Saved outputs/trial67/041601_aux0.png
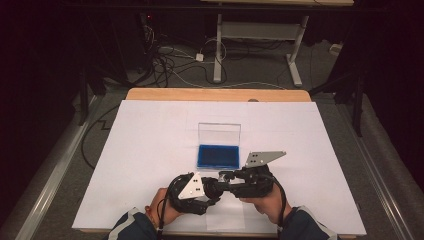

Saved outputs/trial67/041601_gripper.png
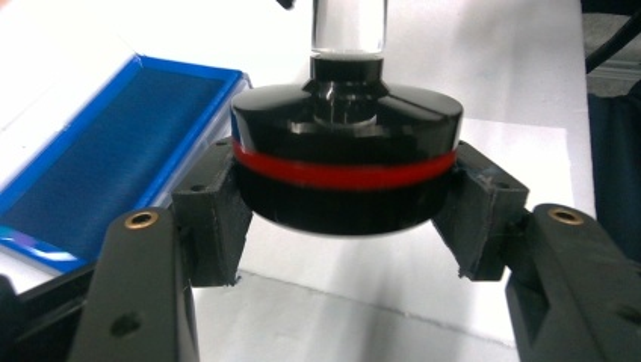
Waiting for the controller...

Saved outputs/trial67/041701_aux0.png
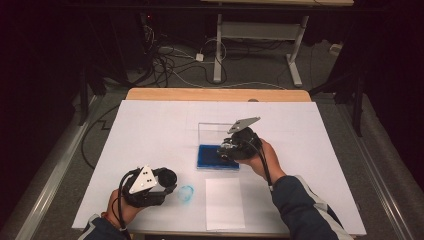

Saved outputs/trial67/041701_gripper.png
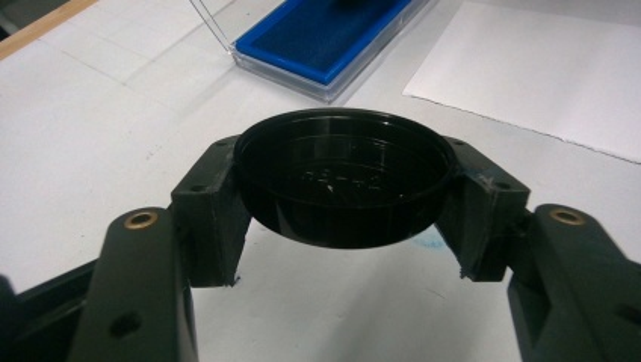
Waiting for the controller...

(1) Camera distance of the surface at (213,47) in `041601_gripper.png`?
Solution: 23.9 centimeters
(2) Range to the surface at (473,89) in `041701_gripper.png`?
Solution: 19.1 centimeters
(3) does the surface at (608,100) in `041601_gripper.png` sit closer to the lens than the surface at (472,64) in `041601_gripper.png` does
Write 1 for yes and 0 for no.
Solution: 0
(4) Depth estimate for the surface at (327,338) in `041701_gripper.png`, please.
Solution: 13.0 centimeters
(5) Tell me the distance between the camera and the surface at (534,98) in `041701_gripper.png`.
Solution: 18.0 centimeters
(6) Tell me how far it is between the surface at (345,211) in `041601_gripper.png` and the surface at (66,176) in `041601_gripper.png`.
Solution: 17.5 centimeters
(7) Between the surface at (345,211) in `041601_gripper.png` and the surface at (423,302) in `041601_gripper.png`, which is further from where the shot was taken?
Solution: the surface at (423,302) in `041601_gripper.png`
